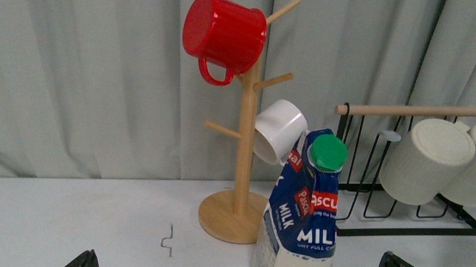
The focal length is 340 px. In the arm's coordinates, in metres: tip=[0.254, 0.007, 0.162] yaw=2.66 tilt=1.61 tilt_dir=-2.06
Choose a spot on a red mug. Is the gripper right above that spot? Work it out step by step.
Red mug: pixel (222, 32)
Where the gripper would land: below the image
Gap right in the image ~ 0.013 m
Gap up in the image ~ 0.293 m
Image right, in the arm's axes = (cos(yaw), sin(yaw)) = (cos(2.66), sin(2.66)) = (-0.886, 0.463)
Image up, in the arm's axes = (-sin(yaw), cos(yaw)) = (-0.463, -0.886)
Move = gap right * image right + gap up * image up = 0.013 * (-0.886, 0.463) + 0.293 * (-0.463, -0.886) = (-0.147, -0.254) m
New position = tip + move = (0.254, 0.007) + (-0.147, -0.254) = (0.107, -0.247) m
Length of the move = sqrt((-0.147)**2 + (-0.254)**2) = 0.293 m
Lined up (within 0.02 m)? 0.293 >= 0.02, so no
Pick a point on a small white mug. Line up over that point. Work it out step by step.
Small white mug: pixel (278, 129)
Where the gripper would land: below the image
Gap right in the image ~ 0.098 m
Gap up in the image ~ 0.349 m
Image right, in the arm's axes = (cos(yaw), sin(yaw)) = (cos(2.66), sin(2.66)) = (-0.886, 0.463)
Image up, in the arm's axes = (-sin(yaw), cos(yaw)) = (-0.463, -0.886)
Move = gap right * image right + gap up * image up = 0.098 * (-0.886, 0.463) + 0.349 * (-0.463, -0.886) = (-0.248, -0.264) m
New position = tip + move = (0.254, 0.007) + (-0.248, -0.264) = (0.006, -0.257) m
Length of the move = sqrt((-0.248)**2 + (-0.264)**2) = 0.362 m
Already lined up (within 0.02 m)? 0.362 >= 0.02, so no
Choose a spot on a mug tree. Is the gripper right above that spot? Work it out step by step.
Mug tree: pixel (246, 142)
Where the gripper would land: below the image
Gap right in the image ~ 0.056 m
Gap up in the image ~ 0.343 m
Image right, in the arm's axes = (cos(yaw), sin(yaw)) = (cos(2.66), sin(2.66)) = (-0.886, 0.463)
Image up, in the arm's axes = (-sin(yaw), cos(yaw)) = (-0.463, -0.886)
Move = gap right * image right + gap up * image up = 0.056 * (-0.886, 0.463) + 0.343 * (-0.463, -0.886) = (-0.208, -0.278) m
New position = tip + move = (0.254, 0.007) + (-0.208, -0.278) = (0.046, -0.271) m
Length of the move = sqrt((-0.208)**2 + (-0.278)**2) = 0.347 m
Lined up (within 0.02 m)? 0.347 >= 0.02, so no
